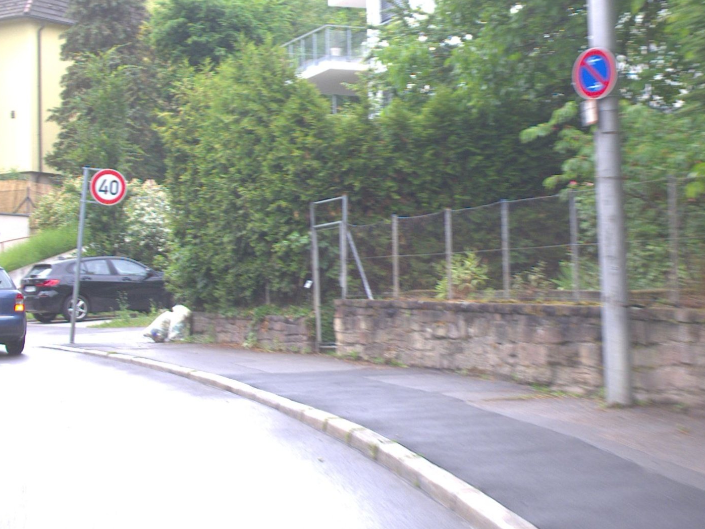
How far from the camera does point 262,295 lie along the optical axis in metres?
26.8

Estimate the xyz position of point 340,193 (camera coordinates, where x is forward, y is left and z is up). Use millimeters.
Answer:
(24839, 170, 1010)

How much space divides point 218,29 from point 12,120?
8994 millimetres

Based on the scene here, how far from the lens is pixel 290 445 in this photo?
1331 cm

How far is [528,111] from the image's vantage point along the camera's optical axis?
26.0 metres

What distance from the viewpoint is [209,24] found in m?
66.5

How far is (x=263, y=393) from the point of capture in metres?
17.3

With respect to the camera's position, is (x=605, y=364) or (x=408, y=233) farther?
(x=408, y=233)

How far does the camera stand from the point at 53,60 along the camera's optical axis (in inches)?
2654

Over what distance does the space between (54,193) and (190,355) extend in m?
36.5

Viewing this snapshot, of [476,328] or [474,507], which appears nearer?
[474,507]

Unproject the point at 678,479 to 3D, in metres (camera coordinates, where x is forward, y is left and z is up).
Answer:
(10.08, -1.90, -1.25)

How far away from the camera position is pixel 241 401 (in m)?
17.2

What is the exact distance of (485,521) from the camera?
9.26 m

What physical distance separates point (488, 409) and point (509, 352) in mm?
2785

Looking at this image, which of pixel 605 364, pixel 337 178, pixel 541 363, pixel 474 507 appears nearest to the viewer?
pixel 474 507

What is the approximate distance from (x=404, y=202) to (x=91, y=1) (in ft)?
130

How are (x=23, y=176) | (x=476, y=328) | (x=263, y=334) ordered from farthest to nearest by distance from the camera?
1. (x=23, y=176)
2. (x=263, y=334)
3. (x=476, y=328)

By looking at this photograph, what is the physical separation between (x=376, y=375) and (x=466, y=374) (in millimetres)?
1013

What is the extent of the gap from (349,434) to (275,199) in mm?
12354

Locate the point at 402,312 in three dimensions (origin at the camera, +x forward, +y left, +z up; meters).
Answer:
(21.23, -0.61, -0.58)

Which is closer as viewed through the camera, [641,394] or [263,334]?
[641,394]

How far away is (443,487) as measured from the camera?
405 inches
